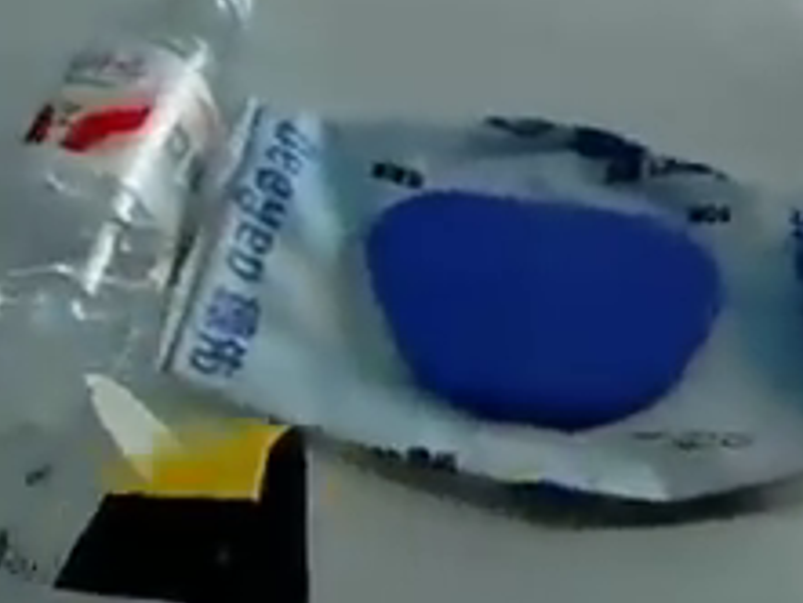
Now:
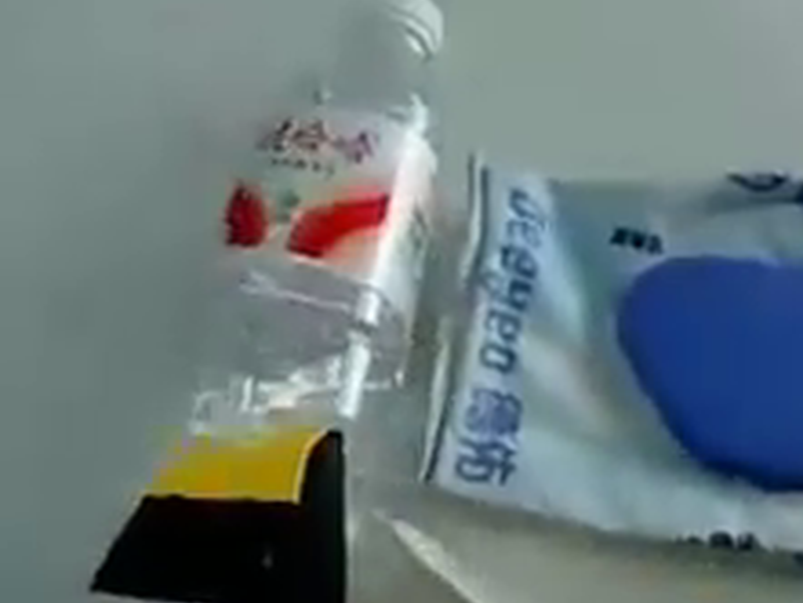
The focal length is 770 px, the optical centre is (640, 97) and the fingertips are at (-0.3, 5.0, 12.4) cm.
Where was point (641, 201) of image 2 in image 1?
[401, 139]
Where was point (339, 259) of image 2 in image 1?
[100, 158]
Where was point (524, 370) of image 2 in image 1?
[269, 280]
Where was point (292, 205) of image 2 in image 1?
[72, 112]
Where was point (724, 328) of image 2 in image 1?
[470, 261]
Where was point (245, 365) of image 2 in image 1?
[25, 259]
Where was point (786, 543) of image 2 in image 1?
[486, 468]
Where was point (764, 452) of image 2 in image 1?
[495, 383]
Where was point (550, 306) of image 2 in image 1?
[303, 227]
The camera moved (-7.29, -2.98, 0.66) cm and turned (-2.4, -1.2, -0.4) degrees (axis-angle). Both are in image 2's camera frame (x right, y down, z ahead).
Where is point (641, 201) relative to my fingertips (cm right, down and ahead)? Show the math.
Same point in image 1: (401, 139)
Lens distortion: small
Without the rotation = (401, 139) rotated by (2.4, 1.2, 0.4) degrees = (419, 105)
Disparity in x = 419 − 641 = -222 px
Pixels from centre = 419 − 640 = -221 px
Depth = (focal length × move right − pixels from centre × move ahead) ÷ disparity = (770 × (-7.29) − (-221) × 0.66) ÷ (-222) = (-5613.3 − (-145.86)) ÷ (-222) = -5467.44 ÷ (-222) = 24.6 cm
Right of the camera = (x − centre x) × depth ÷ focal length = (641 − 640) × 24.6 ÷ 770 = 0.0 cm
Down from the camera = (y − centre y) × depth ÷ focal length = (201 − 97) × 24.6 ÷ 770 = 3.3 cm
From the fingertips = (right, down, depth) − fingertips = (0.0, 3.3, 24.6) − (-0.3, 5.0, 12.4) = (0.3, -1.7, 12.2) cm
Between the fingers? no
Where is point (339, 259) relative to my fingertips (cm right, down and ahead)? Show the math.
Same point in image 1: (100, 158)
Lens distortion: too large to triangulate
Depth ≈ 16.8 cm
Right of the camera ≈ -7.0 cm
Down from the camera ≈ 3.8 cm
From the fingertips = (right, down, depth) − fingertips = (-7.0, 3.8, 16.8) − (-0.3, 5.0, 12.4) = (-6.7, -1.2, 4.4) cm
Between the fingers? no
